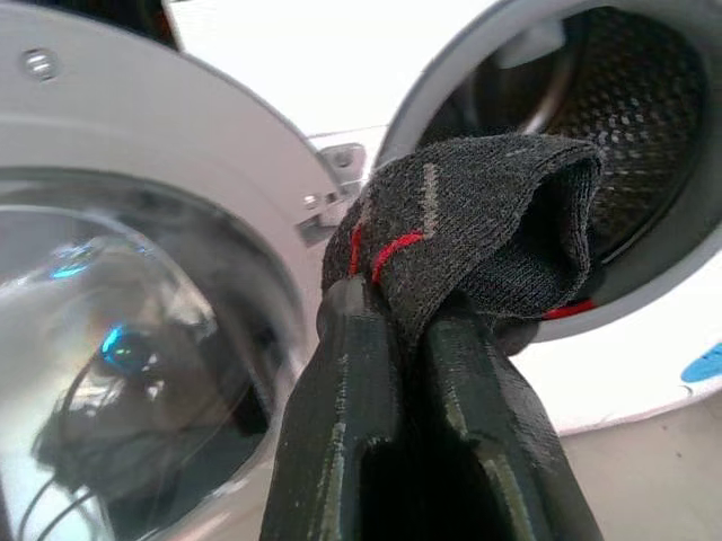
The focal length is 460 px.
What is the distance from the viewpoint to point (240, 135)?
23.4 cm

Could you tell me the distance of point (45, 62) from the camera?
0.172 metres

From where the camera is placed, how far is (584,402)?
55.6cm

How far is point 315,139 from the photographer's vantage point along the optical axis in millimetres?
303

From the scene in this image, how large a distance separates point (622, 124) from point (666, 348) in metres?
0.259

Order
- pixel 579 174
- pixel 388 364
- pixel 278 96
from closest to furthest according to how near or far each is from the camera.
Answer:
pixel 388 364, pixel 579 174, pixel 278 96

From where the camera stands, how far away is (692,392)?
59.3cm

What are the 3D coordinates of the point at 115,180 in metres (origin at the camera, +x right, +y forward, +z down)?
(-0.114, 0.205, -0.038)

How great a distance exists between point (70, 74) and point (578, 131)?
510mm

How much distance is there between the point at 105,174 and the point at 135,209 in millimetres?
21

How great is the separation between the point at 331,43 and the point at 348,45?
0.010m

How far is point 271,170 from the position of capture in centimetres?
25.5

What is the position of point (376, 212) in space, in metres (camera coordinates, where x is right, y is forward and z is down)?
(0.002, 0.102, -0.012)

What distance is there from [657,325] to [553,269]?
488mm

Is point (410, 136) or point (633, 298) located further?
point (633, 298)

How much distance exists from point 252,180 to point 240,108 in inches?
1.52

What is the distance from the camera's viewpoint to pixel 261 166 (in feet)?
0.819

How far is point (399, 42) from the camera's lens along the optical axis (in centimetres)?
27.9

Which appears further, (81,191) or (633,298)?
(633,298)

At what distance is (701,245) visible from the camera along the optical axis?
45.8 centimetres

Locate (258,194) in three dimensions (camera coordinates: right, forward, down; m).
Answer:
(-0.060, 0.256, -0.039)

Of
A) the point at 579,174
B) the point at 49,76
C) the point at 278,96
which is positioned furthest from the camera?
the point at 278,96

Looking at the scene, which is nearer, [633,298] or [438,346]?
[438,346]
